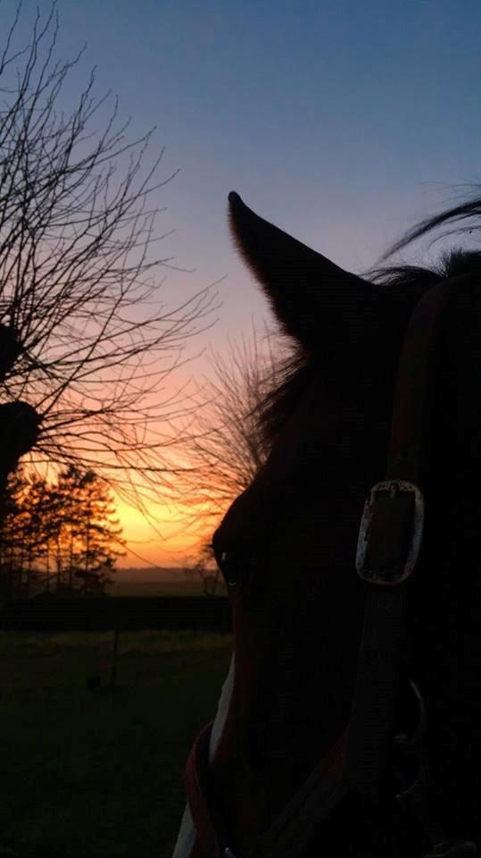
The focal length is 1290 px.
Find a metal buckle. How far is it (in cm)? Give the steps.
Position in the image: (398, 533)
Opposite edges: (381, 584), (401, 480)
Apparent span = sqrt((401 - 381)**2 + (584 - 480)**2) = 106 px
True span ~ 5.8 cm
Distance = focal length * true span / apparent span = 1290 * 5.8 / 106 = 70.6 cm
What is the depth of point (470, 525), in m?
0.721
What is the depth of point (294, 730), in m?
0.763
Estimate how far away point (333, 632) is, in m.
0.747
